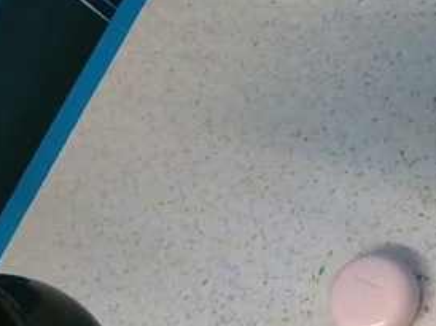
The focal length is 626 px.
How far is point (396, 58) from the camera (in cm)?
41.3
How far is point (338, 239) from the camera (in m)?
0.386
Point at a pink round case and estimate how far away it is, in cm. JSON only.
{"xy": [374, 296], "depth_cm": 33.0}
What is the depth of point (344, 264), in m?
0.375
